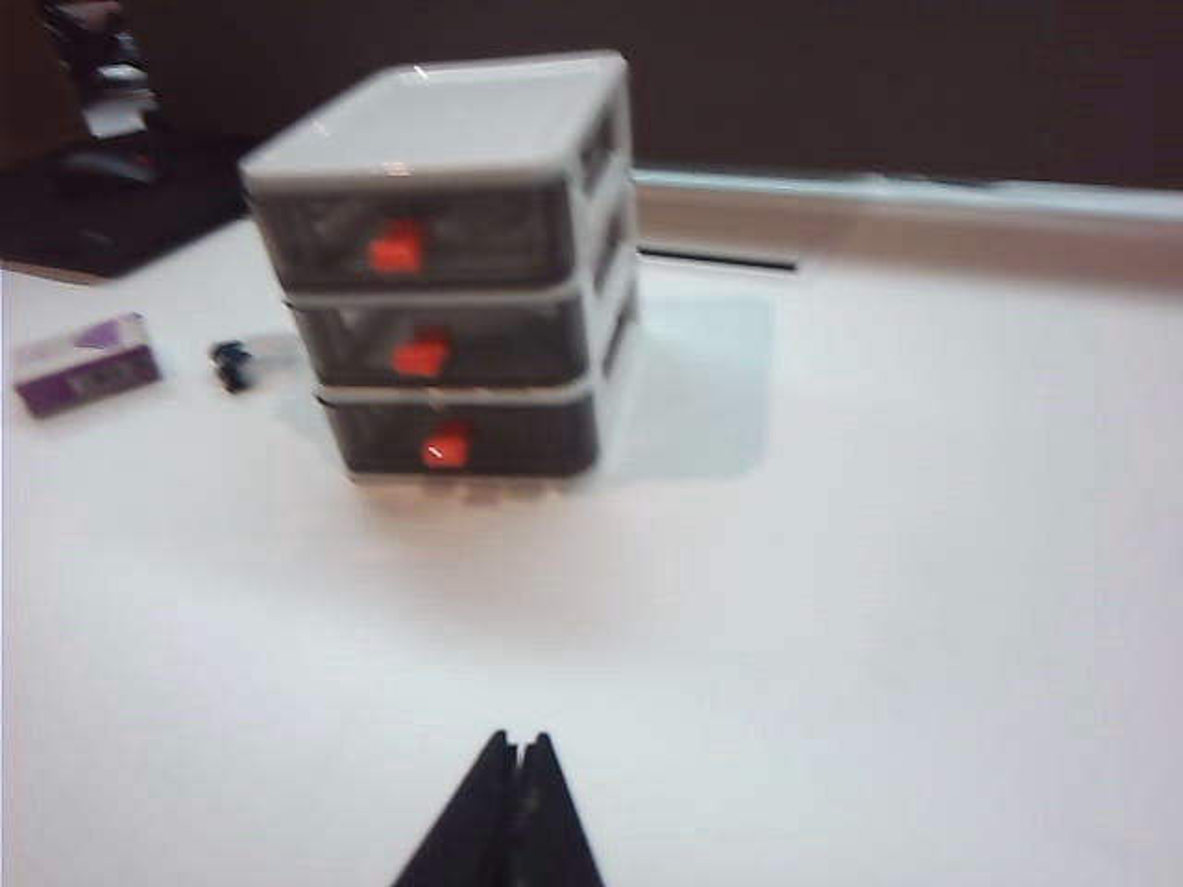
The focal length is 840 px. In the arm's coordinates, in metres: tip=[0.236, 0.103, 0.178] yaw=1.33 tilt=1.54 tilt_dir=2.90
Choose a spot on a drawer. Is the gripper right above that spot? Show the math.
Drawer: at (446, 278)
Going straight down, the gripper lands: below the image
Offset right in the image ~ -0.062 m
Offset up in the image ~ 0.257 m
Image right, in the arm's axes = (cos(yaw), sin(yaw)) = (cos(1.33), sin(1.33)) = (0.238, 0.971)
Image up, in the arm's axes = (-sin(yaw), cos(yaw)) = (-0.971, 0.238)
Move = offset right * image right + offset up * image up = -0.062 * (0.238, 0.971) + 0.257 * (-0.971, 0.238) = (-0.264, 0.001) m
New position = tip + move = (0.236, 0.103) + (-0.264, 0.001) = (-0.028, 0.104) m
Length of the move = sqrt((-0.264)**2 + 0.001**2) = 0.264 m
Lined up (within 0.02 m)? 0.264 >= 0.02, so no
